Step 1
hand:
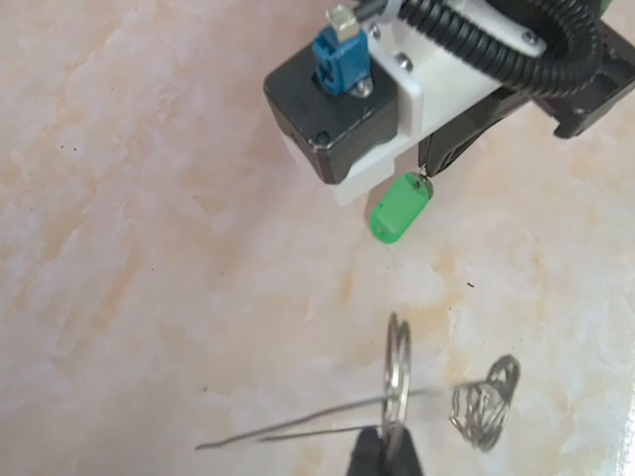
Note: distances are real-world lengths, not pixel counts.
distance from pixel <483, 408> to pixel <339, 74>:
19.7 cm
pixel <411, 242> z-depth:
30.3 cm
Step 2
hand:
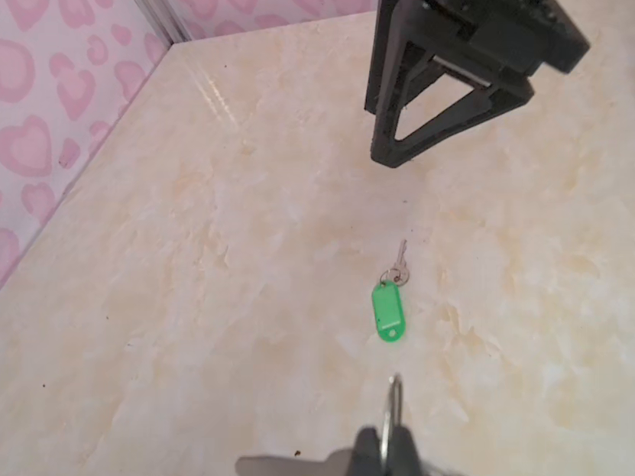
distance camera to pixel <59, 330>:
54.4 cm
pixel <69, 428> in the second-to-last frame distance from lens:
30.3 cm
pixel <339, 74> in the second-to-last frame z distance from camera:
14.0 cm
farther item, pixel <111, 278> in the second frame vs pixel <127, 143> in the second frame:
pixel <127, 143> in the second frame
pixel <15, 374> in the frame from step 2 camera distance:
53.3 cm
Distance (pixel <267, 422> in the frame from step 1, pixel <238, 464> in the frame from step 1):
2.2 cm
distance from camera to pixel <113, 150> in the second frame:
70.7 cm
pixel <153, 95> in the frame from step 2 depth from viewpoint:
74.9 cm
